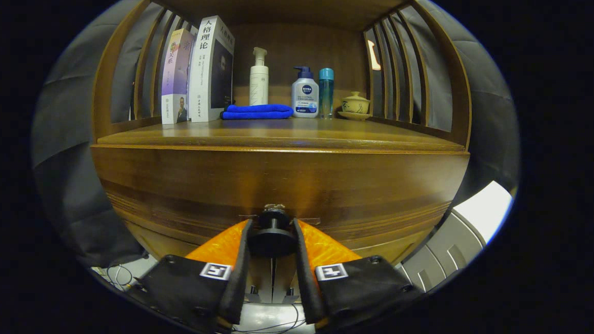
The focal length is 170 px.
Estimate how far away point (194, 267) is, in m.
0.06
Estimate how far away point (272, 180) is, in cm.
13.2
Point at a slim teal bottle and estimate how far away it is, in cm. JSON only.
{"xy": [326, 74], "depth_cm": 32.6}
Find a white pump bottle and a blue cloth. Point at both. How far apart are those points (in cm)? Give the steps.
White pump bottle: pixel (258, 70), depth ≈ 32.2 cm
Blue cloth: pixel (264, 111), depth ≈ 30.4 cm
Offset in the image plane ≈ 12.1 cm
Depth offset = 32.2 - 30.4 = 1.8 cm
Total distance = sqrt(offset in the image plane^2 + depth offset^2) = sqrt(12.1^2 + 1.8^2) = 12.2 cm
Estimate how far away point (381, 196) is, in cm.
13.5
